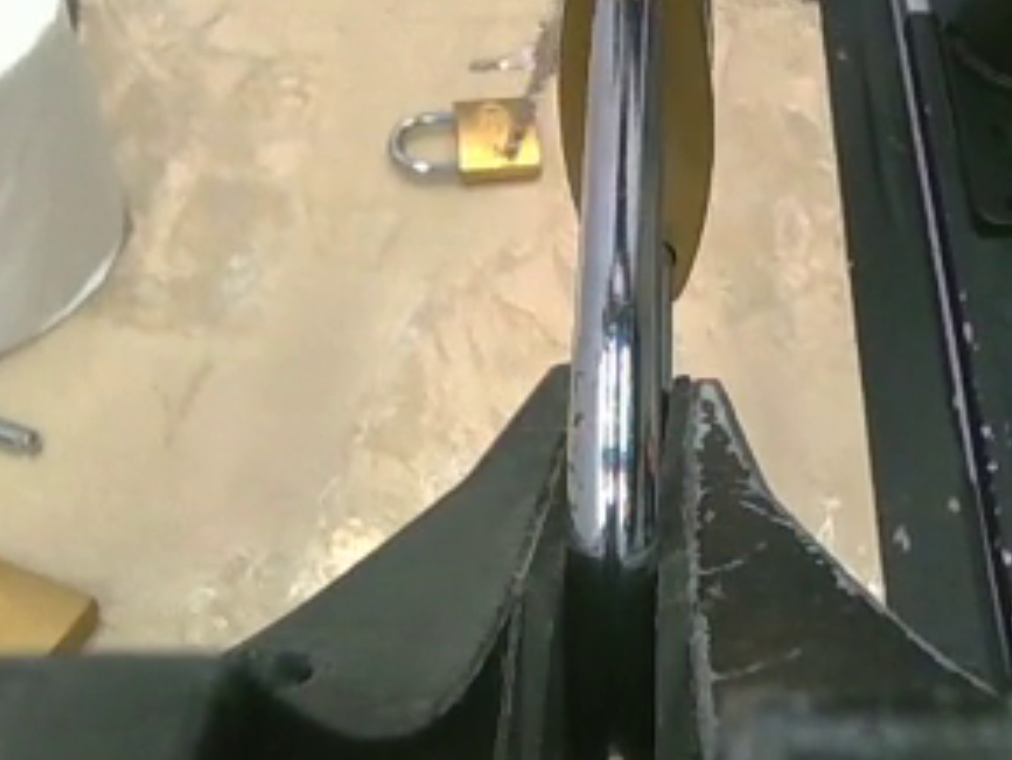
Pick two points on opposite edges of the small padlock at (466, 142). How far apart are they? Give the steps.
Real size ~ 5.9 cm
Edge pixels: (389, 149), (536, 137)
Size in pixels = sqrt((536 - 389)**2 + (149 - 137)**2) = 147 px
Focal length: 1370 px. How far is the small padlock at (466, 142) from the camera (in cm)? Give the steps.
Distance = focal length * real size / size in pixels = 1370 * 5.9 / 147 = 55.0 cm
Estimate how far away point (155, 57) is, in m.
0.558
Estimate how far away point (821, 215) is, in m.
0.544
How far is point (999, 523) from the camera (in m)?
0.458
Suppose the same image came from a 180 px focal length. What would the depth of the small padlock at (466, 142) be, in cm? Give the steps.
Distance = focal length * real size / size in pixels = 180 * 5.9 / 147 = 7.2 cm
